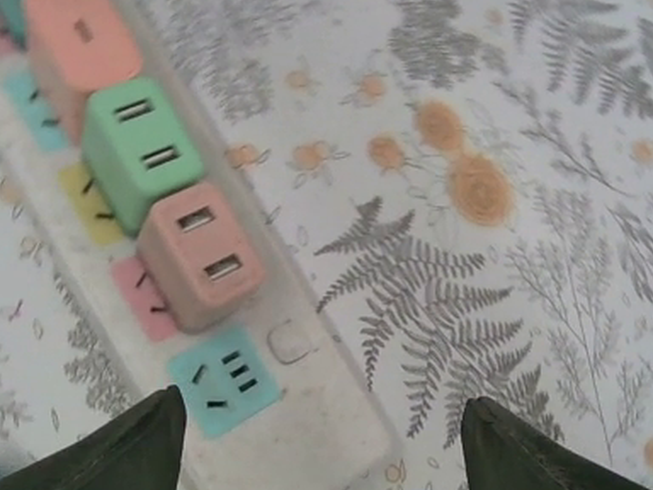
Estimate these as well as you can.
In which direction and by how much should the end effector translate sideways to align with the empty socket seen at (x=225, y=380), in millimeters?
39 mm left, approximately.
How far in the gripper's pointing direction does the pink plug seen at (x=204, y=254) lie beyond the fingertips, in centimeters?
7.5 cm ahead.
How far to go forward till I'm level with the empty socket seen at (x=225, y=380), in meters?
The empty socket seen at (x=225, y=380) is 0.067 m ahead.
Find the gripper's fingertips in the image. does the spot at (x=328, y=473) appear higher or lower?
In the image, the spot at (x=328, y=473) appears lower than the gripper's fingertips.
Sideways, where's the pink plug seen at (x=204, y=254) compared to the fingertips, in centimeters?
From here, 3.9 cm left.
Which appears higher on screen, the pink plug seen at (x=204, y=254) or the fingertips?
In the photo, the pink plug seen at (x=204, y=254) appears higher than the fingertips.
